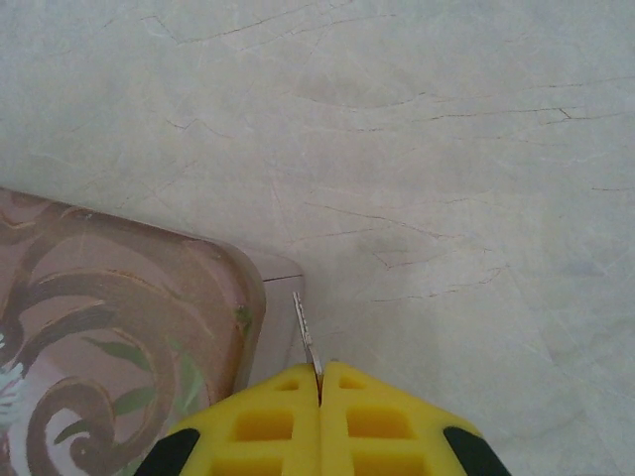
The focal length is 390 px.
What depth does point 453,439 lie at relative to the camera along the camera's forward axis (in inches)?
2.38

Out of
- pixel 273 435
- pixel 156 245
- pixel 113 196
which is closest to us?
pixel 273 435

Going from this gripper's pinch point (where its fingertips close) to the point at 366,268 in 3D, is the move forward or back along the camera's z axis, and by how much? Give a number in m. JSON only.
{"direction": "forward", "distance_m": 0.065}

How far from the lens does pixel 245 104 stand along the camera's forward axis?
6.67 inches

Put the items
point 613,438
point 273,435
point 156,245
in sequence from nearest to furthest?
point 273,435
point 156,245
point 613,438

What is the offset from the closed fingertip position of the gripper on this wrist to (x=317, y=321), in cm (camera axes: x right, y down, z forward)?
(0.0, -0.1, 6.6)

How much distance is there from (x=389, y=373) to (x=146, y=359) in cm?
9.2

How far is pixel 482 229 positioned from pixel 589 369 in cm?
6.4

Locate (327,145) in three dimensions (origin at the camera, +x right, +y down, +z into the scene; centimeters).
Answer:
(0.6, -3.9, 16.3)

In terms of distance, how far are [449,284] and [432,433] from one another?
9.8 cm

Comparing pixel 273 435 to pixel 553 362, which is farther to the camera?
pixel 553 362

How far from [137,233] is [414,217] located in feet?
0.333

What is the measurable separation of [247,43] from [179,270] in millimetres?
113

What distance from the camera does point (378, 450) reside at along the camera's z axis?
59 mm

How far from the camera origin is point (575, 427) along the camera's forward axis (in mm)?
143

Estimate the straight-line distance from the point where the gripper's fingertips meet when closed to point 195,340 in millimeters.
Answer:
36

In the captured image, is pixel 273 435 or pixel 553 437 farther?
pixel 553 437

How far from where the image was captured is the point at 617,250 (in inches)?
5.69

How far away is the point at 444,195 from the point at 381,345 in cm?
6.5

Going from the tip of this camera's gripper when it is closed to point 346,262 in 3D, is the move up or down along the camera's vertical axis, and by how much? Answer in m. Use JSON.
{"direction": "up", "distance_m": 0.026}

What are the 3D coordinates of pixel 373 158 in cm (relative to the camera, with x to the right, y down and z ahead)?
(2.5, -3.3, 16.0)

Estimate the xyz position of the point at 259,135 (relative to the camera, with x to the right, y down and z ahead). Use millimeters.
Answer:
(-23, -45, 168)

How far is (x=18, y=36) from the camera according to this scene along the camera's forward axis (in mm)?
189

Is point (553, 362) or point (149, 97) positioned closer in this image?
point (553, 362)

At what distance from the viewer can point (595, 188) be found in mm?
147

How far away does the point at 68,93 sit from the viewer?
7.19 inches

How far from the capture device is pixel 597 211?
0.146m
